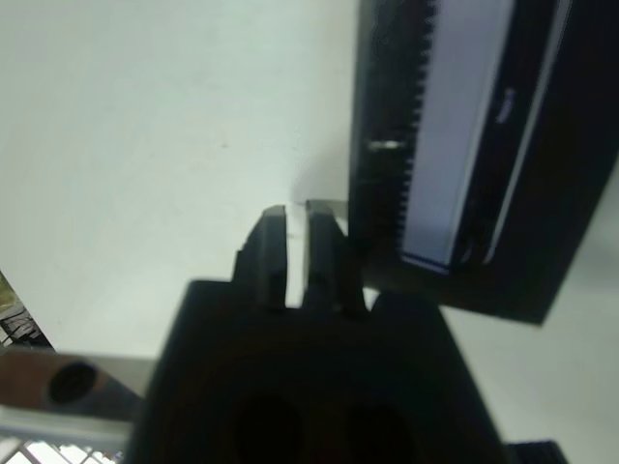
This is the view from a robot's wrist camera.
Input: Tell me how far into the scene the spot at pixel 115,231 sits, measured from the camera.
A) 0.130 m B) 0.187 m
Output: B)
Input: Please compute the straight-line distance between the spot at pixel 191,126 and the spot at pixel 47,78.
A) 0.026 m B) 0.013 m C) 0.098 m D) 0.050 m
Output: C)
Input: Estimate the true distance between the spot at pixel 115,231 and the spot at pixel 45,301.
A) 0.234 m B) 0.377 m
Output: A)
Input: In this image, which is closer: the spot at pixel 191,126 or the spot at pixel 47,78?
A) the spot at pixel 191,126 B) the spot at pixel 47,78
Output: A)
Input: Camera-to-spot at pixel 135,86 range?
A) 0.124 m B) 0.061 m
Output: A)
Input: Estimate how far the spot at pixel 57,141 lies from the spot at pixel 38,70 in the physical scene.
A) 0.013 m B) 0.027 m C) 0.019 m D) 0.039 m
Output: D)
